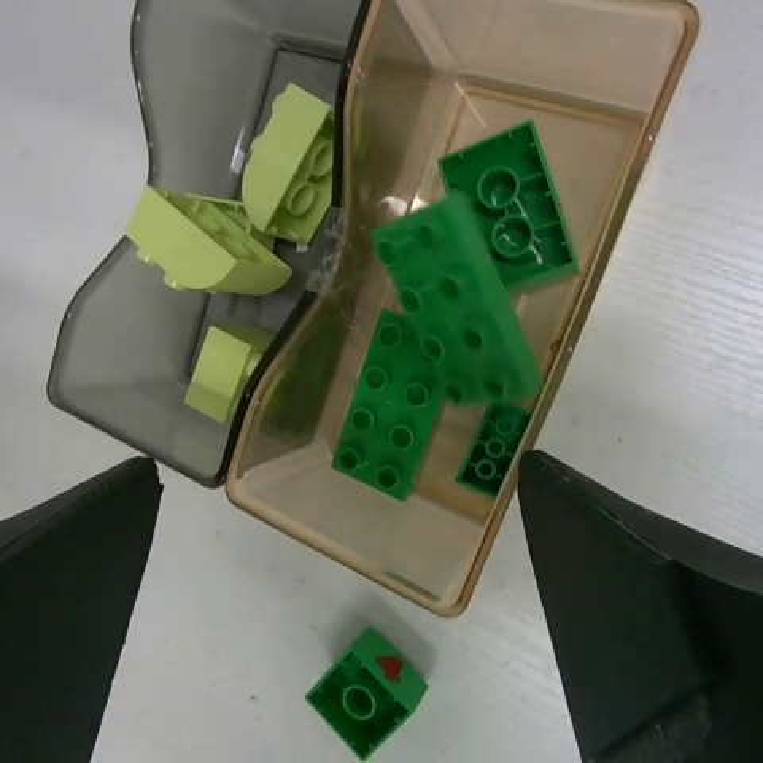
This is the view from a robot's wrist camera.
<question>Question for the scene: gripper goes 0.09 metres ahead in its facing direction — is the green brick at column 436, row 255 still beyond it?</question>
<answer>No.</answer>
<question>The small green lego at column 367, row 695 sideways from the fingers: how far?</question>
<answer>Roughly 0.008 metres right for the small green lego at column 367, row 695.</answer>
<question>Is the tool tip left of the green brick at column 436, row 255?</question>
<answer>Yes.</answer>
